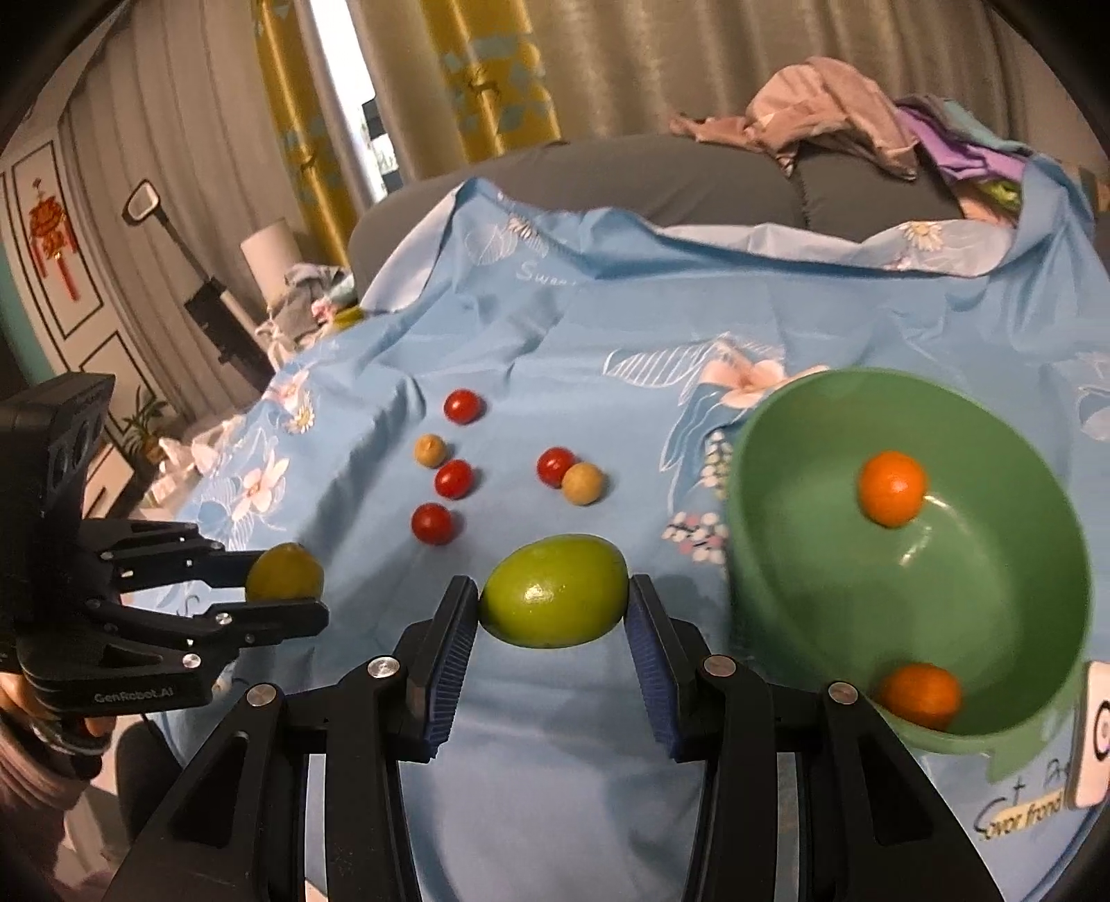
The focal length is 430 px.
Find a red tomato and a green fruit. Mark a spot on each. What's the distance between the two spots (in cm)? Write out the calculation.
Red tomato: at (433, 524), depth ≈ 26.6 cm
Green fruit: at (560, 590), depth ≈ 10.7 cm
Gap in the image plane ≈ 7.9 cm
Depth gap = 26.6 − 10.7 = 15.9 cm
Total distance = √(gap in the image plane² + depth gap²) = √(7.9² + 15.9²) = 17.8 cm
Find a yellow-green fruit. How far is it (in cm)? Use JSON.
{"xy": [286, 574], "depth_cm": 15.1}
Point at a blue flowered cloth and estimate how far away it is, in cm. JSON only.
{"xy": [633, 324], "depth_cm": 42.2}
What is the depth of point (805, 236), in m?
0.412
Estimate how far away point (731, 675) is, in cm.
7.2
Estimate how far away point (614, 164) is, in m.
0.490
